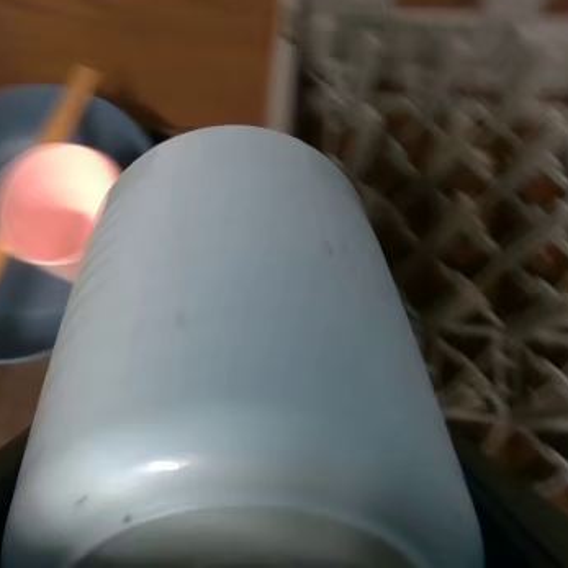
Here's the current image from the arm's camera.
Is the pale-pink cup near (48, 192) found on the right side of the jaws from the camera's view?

Nope.

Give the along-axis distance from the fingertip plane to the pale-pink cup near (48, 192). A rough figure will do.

24 centimetres.

